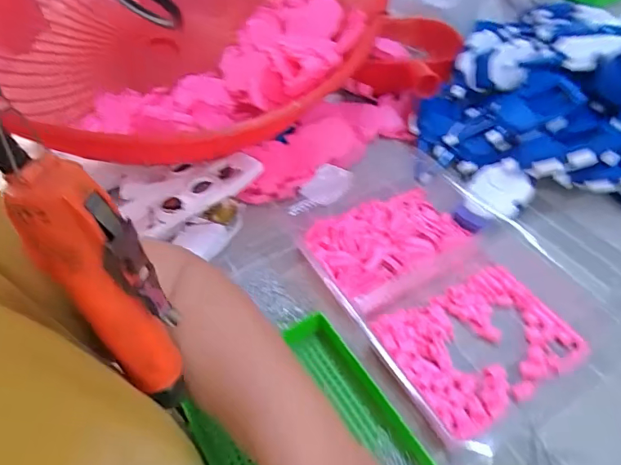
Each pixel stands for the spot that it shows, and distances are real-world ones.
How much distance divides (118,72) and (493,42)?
2.004 feet

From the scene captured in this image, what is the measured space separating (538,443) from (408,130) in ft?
1.48

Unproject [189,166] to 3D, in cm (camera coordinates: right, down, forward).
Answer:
(-16.1, -8.8, 61.3)

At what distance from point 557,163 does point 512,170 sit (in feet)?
0.17

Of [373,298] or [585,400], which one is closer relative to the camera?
[585,400]

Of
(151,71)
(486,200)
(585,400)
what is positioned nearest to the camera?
(585,400)

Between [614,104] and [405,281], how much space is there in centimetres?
36.3

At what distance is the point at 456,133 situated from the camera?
616 mm

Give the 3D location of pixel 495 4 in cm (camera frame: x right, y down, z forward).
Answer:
(34.5, -42.5, 82.5)

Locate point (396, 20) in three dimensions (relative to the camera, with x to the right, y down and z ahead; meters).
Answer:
(0.161, -0.394, 0.832)

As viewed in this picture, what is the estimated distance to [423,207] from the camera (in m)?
0.56

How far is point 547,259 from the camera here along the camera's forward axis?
489 mm

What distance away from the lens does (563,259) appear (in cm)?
49.7

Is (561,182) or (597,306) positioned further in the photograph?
(561,182)

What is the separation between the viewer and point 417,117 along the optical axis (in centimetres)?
66.0

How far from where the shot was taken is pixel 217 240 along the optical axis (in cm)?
55.8

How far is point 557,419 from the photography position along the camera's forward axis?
1.257 ft

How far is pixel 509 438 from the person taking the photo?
371mm

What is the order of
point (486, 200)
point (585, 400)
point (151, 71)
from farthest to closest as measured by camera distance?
point (151, 71) > point (486, 200) > point (585, 400)

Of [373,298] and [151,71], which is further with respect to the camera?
[151,71]

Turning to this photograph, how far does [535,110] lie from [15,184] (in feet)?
1.87

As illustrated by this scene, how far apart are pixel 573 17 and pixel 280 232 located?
1.974 feet

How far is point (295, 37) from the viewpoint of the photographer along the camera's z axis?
0.66m
